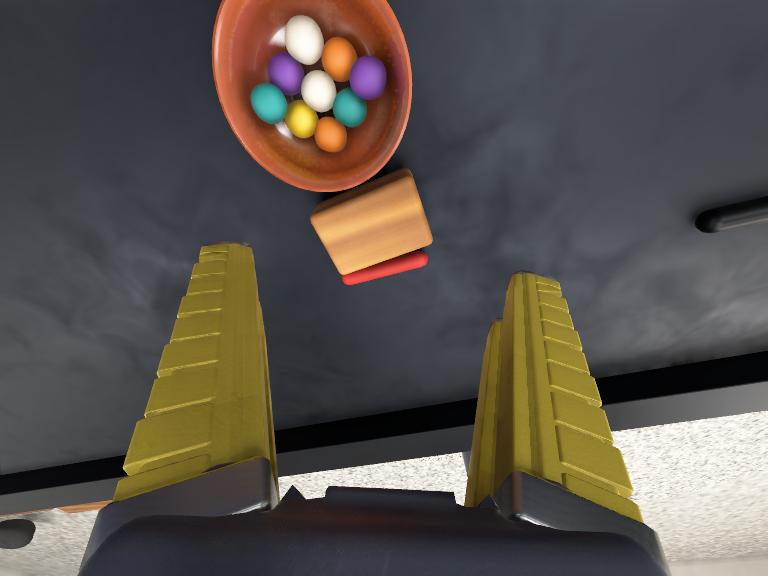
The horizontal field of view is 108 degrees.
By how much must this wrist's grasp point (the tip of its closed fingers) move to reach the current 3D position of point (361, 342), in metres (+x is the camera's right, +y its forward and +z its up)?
(-0.027, 0.206, -0.066)

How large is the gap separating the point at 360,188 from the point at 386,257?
6.1 centimetres

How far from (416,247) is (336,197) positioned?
0.265ft

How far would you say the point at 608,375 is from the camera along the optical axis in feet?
1.275

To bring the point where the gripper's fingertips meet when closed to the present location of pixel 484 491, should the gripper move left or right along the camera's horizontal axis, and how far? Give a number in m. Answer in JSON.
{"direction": "right", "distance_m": 0.030}

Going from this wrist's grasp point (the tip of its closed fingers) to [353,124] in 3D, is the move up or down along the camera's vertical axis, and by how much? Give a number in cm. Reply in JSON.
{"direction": "up", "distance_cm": 11.8}

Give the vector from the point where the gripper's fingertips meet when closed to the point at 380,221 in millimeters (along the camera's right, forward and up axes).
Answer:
(-2, 78, 55)

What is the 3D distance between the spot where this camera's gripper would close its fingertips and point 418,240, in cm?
10.1

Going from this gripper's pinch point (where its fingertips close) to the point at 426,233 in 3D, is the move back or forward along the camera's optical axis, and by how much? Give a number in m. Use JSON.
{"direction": "forward", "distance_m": 0.084}

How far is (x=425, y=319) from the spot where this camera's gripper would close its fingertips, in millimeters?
195

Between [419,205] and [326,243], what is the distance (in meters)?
0.082

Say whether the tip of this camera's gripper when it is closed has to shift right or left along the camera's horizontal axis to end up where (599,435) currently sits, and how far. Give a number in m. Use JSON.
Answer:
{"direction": "right", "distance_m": 0.052}

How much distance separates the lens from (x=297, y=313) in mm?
327

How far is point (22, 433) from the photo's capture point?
1.515 ft

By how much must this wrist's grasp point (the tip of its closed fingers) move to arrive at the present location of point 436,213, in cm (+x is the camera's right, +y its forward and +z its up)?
(5.0, 11.6, 7.2)

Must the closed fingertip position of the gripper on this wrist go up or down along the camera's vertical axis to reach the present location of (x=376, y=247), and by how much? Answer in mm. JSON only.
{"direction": "up", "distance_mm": 36}

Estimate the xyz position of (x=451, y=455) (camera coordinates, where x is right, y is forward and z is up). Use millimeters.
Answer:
(526, 2201, -1304)

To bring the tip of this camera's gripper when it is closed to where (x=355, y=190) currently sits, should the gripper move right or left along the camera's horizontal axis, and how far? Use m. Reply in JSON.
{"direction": "left", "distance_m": 0.023}

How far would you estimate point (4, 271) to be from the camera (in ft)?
0.966

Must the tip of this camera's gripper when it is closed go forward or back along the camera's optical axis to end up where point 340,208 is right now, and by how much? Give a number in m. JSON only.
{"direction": "forward", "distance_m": 0.073}
